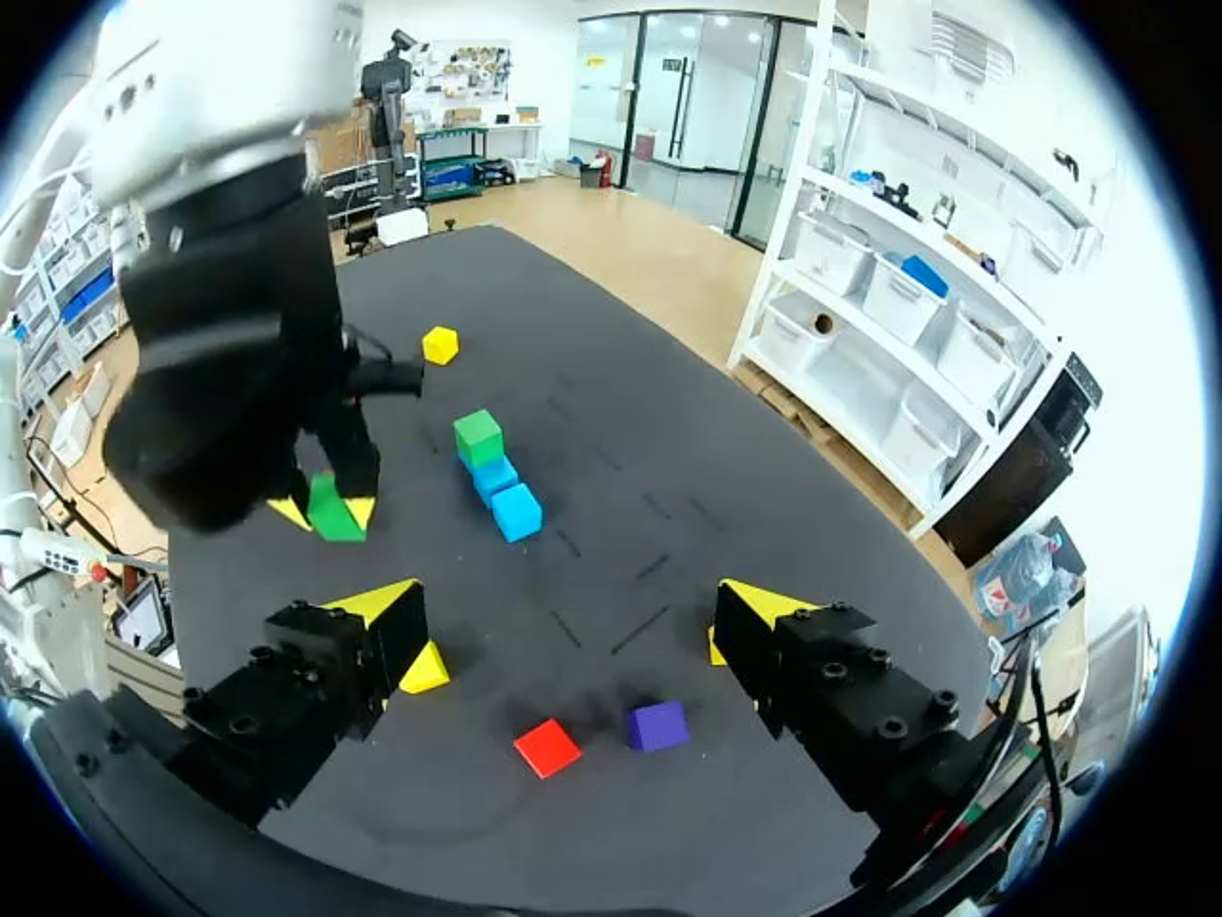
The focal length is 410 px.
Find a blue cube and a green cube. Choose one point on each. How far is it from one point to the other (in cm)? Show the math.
Blue cube: at (516, 507), depth ≈ 30.2 cm
Green cube: at (478, 434), depth ≈ 30.8 cm
Gap in the image plane ≈ 6.4 cm
Depth gap = 30.8 - 30.2 = 0.6 cm
Total distance = √(gap in the image plane² + depth gap²) = √(6.4² + 0.6²) = 6.4 cm
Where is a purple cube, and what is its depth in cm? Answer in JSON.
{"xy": [655, 726], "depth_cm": 20.2}
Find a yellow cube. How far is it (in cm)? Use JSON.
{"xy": [440, 344], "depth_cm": 43.3}
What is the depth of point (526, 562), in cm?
30.4
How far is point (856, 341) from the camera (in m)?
1.53
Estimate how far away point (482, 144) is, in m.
2.88
